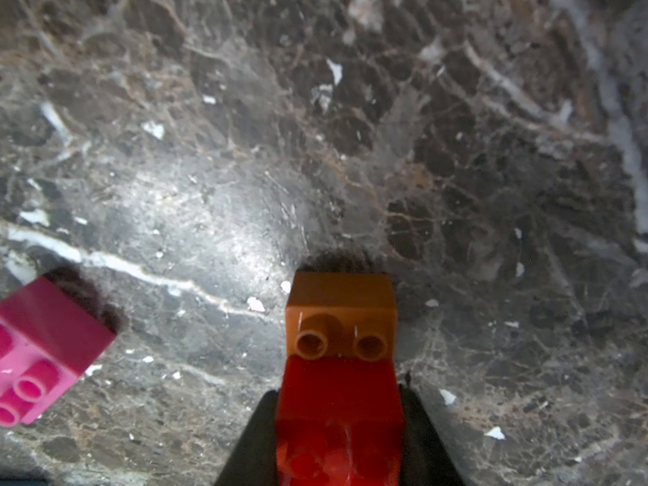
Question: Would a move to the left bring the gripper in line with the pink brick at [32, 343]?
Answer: Yes.

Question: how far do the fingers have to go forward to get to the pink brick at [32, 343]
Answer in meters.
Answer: 0.009

